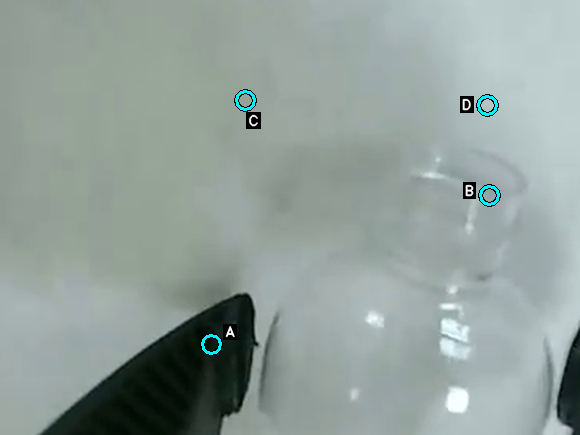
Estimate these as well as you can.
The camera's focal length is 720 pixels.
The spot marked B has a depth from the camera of 5.5 inches.
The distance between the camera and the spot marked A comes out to 4.7 inches.
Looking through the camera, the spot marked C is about 5.3 inches away.
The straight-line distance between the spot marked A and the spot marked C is 1.8 inches.
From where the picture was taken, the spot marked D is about 5.3 inches away.
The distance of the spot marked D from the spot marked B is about 0.7 inches.
